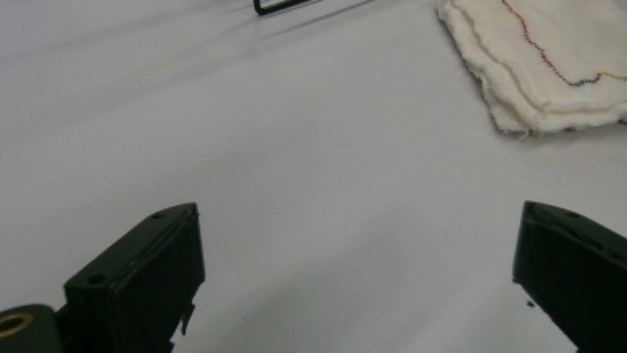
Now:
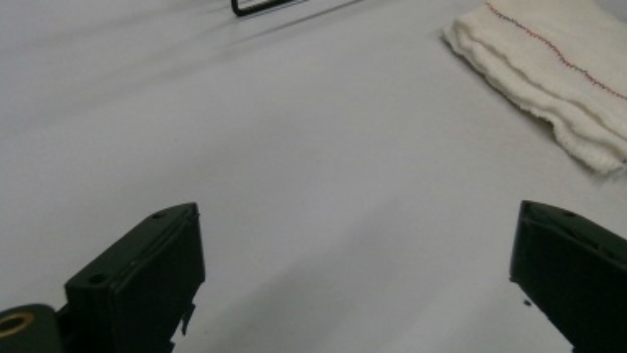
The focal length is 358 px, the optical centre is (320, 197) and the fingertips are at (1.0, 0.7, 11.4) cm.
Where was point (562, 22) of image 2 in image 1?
[561, 11]
